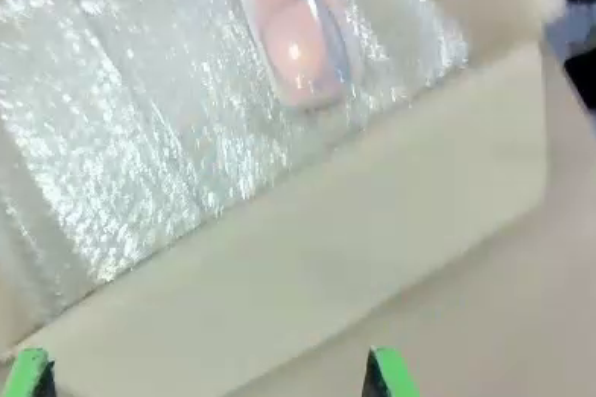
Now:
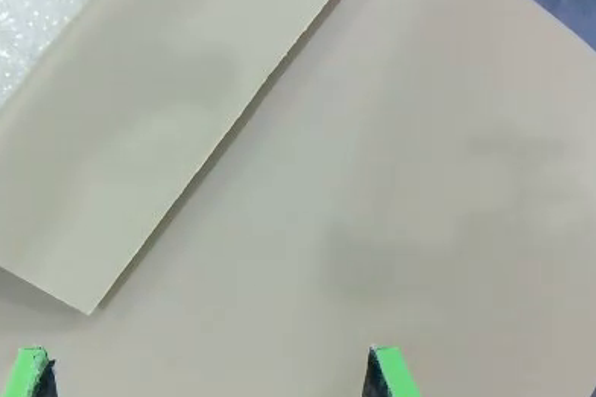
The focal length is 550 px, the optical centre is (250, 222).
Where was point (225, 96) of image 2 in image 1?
[350, 308]
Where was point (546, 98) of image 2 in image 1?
out of view
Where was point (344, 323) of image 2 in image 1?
out of view
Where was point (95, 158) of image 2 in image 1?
[202, 339]
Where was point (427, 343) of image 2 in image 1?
out of view
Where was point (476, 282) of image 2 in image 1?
out of view
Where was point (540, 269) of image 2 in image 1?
out of view
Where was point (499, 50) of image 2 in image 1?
out of view
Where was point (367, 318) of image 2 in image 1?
out of view
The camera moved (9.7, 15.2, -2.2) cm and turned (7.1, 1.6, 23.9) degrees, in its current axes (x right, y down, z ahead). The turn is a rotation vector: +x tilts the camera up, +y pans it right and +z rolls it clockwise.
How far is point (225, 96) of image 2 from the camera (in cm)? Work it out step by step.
Same point in image 1: (350, 308)
Lens distortion: small
With the camera's turn undone = (350, 308) rotated by (-7.1, -1.6, -23.9) degrees = (377, 331)
Disparity in y = 331 - 96 = 235 px
Pixels from centre = 331 - 222 = 109 px
Depth = (focal length · move down - pixels from centre · move ahead) / disparity = (550 · 15.2 - 109 · (-2.2)) / 235 = (8360 - (-239.8)) / 235 = 8599.8 / 235 = 36.6 cm
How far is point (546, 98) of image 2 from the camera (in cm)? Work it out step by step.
Same point in image 1: out of view, so can't triangulate
Depth ≈ 39.7 cm
